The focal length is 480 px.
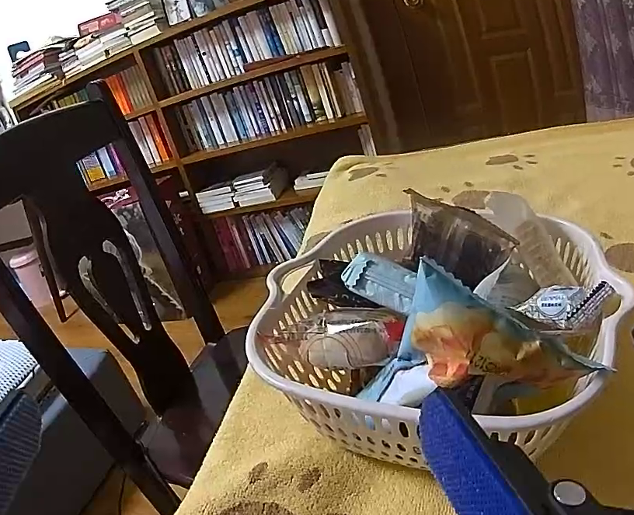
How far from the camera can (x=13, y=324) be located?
0.530 metres

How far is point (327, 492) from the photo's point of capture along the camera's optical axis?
20.7 centimetres

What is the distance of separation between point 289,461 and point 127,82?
78.64 inches

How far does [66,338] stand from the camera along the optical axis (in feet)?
6.640

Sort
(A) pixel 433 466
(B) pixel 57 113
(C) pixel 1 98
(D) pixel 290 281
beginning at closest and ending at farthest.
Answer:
(A) pixel 433 466 < (D) pixel 290 281 < (B) pixel 57 113 < (C) pixel 1 98

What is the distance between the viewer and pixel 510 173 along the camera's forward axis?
484 mm

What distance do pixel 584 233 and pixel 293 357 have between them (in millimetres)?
172

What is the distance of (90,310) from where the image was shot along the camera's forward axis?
0.656 meters

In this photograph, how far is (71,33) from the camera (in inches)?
71.27

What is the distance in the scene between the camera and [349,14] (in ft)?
5.316

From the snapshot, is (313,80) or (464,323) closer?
(464,323)

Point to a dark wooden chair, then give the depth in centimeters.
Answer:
[76, 250], 65.1 centimeters

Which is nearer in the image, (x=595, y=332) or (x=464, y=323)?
(x=464, y=323)

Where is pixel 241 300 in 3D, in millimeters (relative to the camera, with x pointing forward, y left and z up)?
(1968, 314, -178)

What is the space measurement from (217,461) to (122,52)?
1870 millimetres

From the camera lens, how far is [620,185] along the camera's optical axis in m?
0.409

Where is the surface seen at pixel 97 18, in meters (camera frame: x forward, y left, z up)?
(1.639, 0.861, 1.002)

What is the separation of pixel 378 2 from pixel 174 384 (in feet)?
5.062
